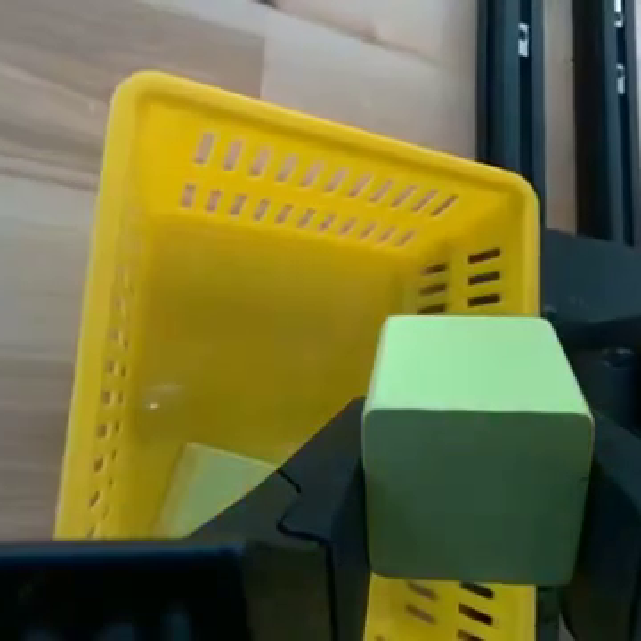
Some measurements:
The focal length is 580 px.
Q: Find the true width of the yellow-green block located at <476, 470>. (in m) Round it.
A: ~0.03 m
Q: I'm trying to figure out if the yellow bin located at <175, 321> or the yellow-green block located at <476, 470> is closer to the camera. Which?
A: the yellow-green block
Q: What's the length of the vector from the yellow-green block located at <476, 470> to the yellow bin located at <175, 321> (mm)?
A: ~123 mm
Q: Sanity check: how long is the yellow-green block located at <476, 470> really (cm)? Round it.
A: ~4 cm
